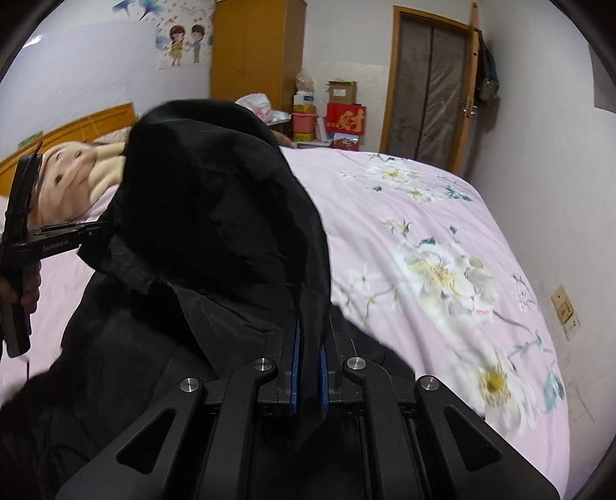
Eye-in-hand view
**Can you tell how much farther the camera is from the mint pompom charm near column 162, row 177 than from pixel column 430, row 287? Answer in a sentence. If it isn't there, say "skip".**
skip

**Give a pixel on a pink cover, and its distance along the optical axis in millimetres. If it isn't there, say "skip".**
column 443, row 250, 403 millimeters

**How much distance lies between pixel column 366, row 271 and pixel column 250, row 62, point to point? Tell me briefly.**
Approximately 2284 millimeters.

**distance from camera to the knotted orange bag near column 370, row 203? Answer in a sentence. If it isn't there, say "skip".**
skip

